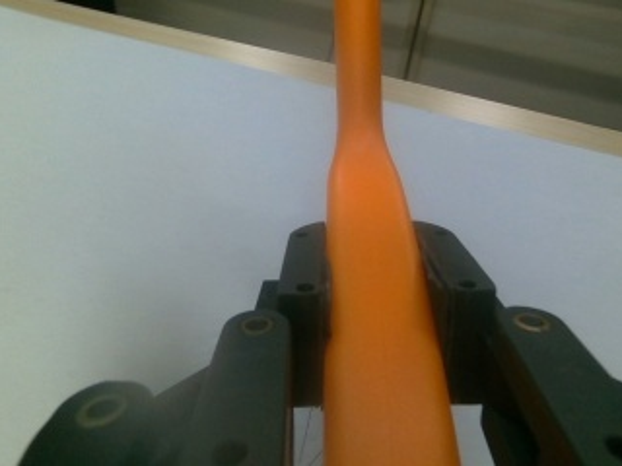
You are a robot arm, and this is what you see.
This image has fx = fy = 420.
- nearer item, the orange handle at (376,263) vs pixel (584,204): the orange handle at (376,263)
- measured depth of pixel (603,183): 10.4 inches
- camera proximity pixel (611,152) vs pixel (552,245): pixel (552,245)
- pixel (255,243) z-depth: 7.9 inches
- greater camera distance (pixel (586,299), pixel (383,344)): pixel (586,299)
